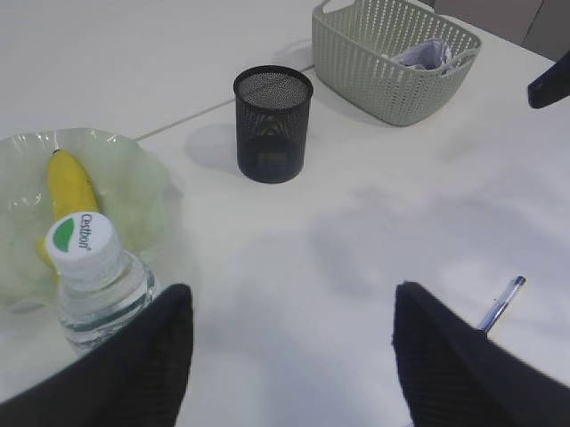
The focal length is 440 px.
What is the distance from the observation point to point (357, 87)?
0.593m

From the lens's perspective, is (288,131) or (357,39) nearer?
(288,131)

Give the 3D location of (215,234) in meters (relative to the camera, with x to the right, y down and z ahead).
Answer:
(-0.072, 0.037, 0.450)

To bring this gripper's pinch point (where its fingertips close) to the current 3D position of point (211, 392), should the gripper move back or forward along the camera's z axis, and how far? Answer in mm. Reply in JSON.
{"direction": "forward", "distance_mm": 220}

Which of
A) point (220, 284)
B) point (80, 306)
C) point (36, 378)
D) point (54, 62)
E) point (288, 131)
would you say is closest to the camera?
point (80, 306)

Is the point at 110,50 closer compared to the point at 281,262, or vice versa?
the point at 281,262

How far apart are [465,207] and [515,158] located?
12.7cm

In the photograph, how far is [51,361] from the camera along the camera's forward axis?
0.350m

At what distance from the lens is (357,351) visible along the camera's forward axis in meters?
0.370

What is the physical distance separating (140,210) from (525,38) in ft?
6.729

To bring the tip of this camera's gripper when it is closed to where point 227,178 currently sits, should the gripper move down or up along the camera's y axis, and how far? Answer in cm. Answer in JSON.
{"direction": "up", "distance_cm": 5.5}

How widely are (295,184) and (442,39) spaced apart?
32.5cm

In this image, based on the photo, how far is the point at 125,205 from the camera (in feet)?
1.494

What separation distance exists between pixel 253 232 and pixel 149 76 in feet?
1.086

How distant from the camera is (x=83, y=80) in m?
0.625

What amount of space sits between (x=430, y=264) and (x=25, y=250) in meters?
0.393

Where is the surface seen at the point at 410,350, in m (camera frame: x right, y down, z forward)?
(0.030, 0.037, 0.106)

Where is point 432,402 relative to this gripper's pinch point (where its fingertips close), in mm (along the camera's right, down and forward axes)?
(29, 12, -27)

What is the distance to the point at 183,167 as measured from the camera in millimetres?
515

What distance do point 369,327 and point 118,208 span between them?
0.906ft

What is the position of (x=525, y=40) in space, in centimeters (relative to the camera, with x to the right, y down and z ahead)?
(105.7, -69.8, 194.4)

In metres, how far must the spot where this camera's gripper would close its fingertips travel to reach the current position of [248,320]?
0.277

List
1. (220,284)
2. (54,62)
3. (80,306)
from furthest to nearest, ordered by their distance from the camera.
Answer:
1. (54,62)
2. (220,284)
3. (80,306)

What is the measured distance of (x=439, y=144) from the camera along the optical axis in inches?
22.56

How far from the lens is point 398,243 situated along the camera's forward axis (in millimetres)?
454

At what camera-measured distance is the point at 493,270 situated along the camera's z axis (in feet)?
1.433

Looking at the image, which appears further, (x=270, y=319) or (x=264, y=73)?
(x=264, y=73)
